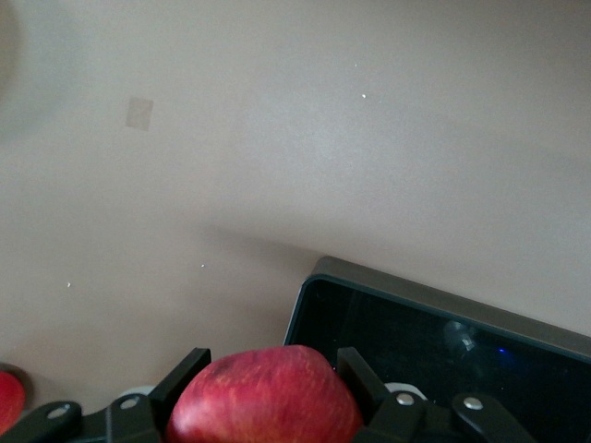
More than 2 inches between the camera and the spot at pixel [316, 402]? yes
depth of the apple at pixel [263, 400]
Give it in inches. about 4 inches
Not the pixel distance, the real one: how far is the apple at pixel [263, 400] from the spot at pixel [80, 270]? Give it in inches. about 14 inches
distance from the spot at pixel [316, 402] to the spot at pixel [114, 312]? Give it in inches. about 13 inches
Quick check: how far is the spot at pixel [271, 97] from the spot at pixel [397, 207]? Give it in inches. about 6 inches
Could you estimate how far the spot at pixel [114, 312] is from the camera? Give it in inches. about 15 inches
